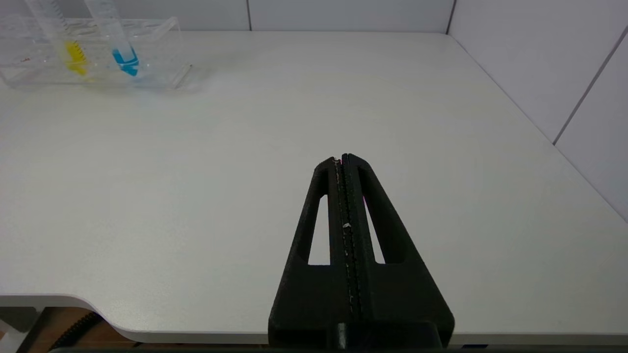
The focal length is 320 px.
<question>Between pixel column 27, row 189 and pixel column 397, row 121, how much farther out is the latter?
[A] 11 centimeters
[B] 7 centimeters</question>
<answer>A</answer>
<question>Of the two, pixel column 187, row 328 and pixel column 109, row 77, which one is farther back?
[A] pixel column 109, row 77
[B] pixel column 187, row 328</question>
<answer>A</answer>
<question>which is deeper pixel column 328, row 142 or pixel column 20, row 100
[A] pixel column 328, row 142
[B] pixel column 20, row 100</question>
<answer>B</answer>
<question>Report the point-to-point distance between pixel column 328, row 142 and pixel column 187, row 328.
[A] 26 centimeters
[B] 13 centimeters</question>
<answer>A</answer>
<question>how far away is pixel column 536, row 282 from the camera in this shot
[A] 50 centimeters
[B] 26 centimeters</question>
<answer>B</answer>
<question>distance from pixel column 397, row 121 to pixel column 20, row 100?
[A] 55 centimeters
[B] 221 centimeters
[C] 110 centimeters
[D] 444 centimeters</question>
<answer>A</answer>
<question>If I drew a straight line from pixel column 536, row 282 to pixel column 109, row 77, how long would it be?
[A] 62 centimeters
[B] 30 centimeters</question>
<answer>A</answer>
